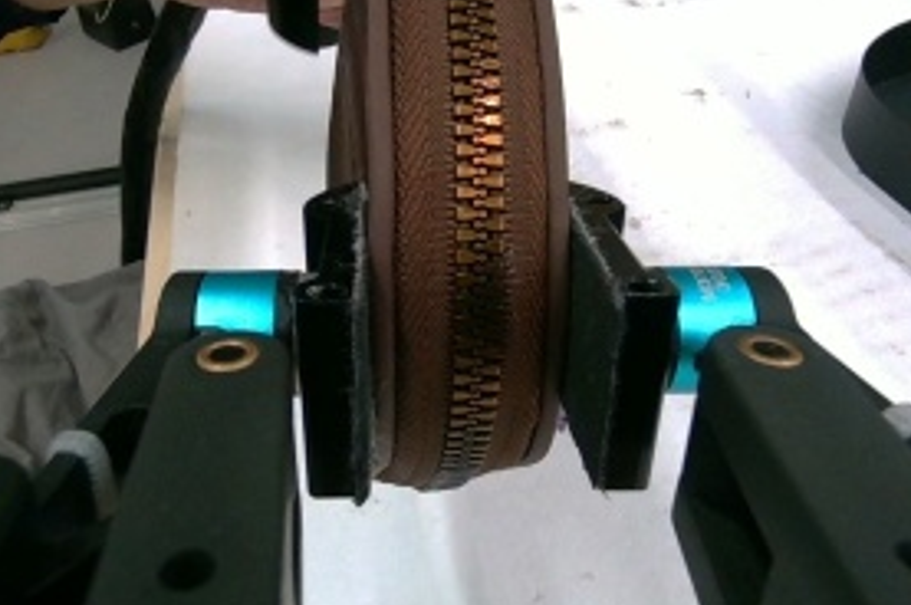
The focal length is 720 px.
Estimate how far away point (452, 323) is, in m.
0.098
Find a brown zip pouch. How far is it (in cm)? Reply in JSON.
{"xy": [445, 133], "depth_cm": 9.6}
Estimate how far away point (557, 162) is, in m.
0.098
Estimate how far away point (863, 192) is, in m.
0.281
